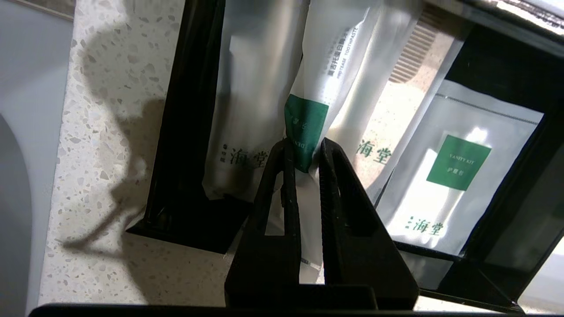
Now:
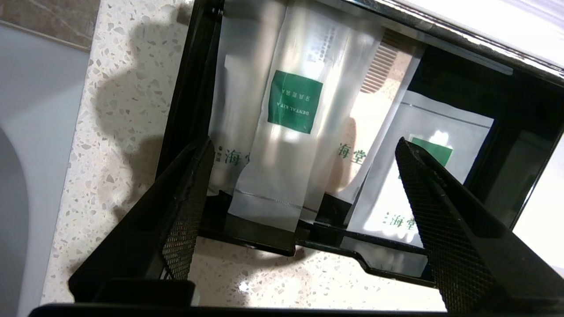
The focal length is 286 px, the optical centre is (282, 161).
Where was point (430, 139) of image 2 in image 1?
[466, 136]
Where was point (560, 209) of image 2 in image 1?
out of view
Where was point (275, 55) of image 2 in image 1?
[293, 40]
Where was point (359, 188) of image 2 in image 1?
[381, 190]
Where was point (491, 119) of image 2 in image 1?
[541, 114]
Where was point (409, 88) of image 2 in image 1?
[446, 77]
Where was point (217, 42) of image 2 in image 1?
[221, 20]
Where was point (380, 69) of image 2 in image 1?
[414, 55]
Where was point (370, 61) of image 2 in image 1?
[403, 45]
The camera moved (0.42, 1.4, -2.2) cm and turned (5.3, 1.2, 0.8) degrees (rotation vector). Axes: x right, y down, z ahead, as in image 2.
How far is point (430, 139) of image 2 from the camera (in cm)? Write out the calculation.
Match in image 1: (466, 136)
Lens distortion: small
Corrected for the turn = (466, 136) rotated by (-5.3, -1.2, -0.8) degrees = (457, 160)
Shift in x = 457 - 430 = 27 px
Pixels from centre = 457 - 282 = 175 px
Depth = (focal length · move right - pixels from centre · move ahead) / shift = (286 · 0.42 - 175 · (-2.2)) / 27 = (120.12 - (-385)) / 27 = 505.12 / 27 = 18.7 cm
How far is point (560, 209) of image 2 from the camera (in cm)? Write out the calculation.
Match in image 1: out of view, so can't triangulate
Depth by eye ≈ 22.4 cm
